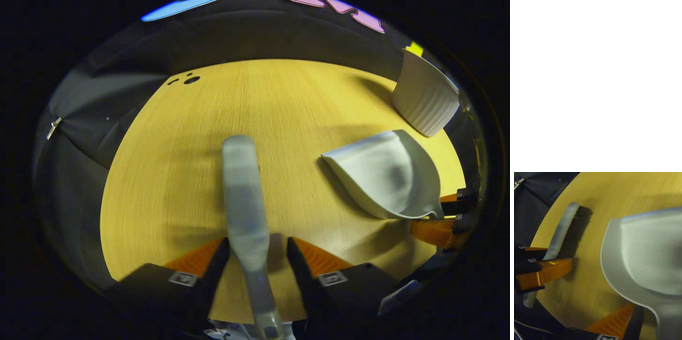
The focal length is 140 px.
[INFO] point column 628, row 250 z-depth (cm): 19.6
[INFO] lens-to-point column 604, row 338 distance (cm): 8.0
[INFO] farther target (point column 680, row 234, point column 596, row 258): point column 596, row 258
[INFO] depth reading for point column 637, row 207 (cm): 22.2
